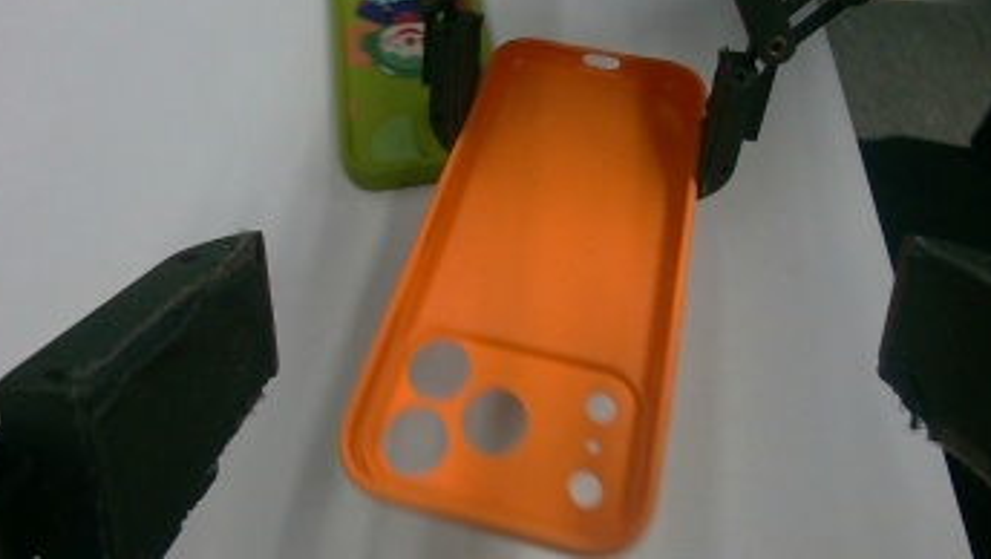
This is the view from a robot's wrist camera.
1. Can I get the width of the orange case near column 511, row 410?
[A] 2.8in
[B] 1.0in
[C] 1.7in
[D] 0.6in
A
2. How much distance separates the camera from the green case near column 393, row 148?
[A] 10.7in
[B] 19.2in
A
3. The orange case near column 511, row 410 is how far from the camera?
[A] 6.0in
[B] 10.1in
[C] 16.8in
A
